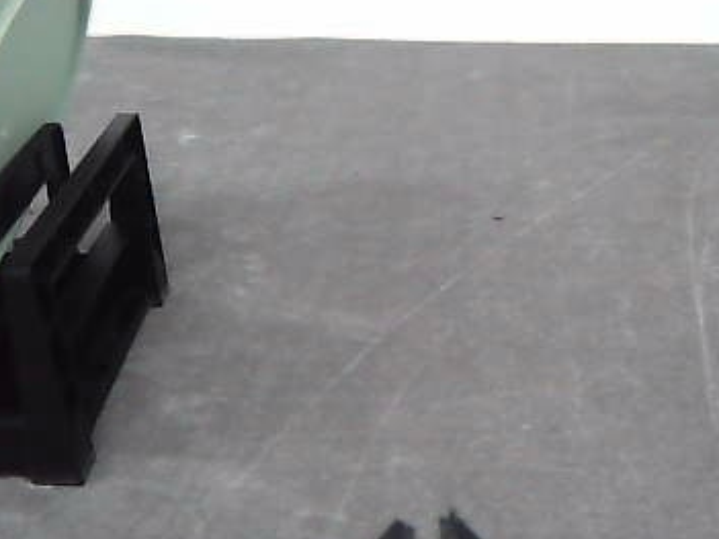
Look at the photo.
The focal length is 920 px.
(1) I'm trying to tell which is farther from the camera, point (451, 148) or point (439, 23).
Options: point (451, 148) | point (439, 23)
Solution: point (439, 23)
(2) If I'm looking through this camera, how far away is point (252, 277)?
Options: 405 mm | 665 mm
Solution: 405 mm
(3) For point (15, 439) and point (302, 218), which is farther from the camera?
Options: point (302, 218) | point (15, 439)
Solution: point (302, 218)
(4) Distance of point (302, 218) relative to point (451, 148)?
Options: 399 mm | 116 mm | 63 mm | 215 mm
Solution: 116 mm
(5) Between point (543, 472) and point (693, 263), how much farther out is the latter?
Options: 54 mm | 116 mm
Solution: 116 mm
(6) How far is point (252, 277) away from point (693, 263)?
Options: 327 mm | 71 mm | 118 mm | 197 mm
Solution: 197 mm
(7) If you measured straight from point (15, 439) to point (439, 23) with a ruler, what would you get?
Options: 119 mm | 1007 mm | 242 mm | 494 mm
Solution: 494 mm
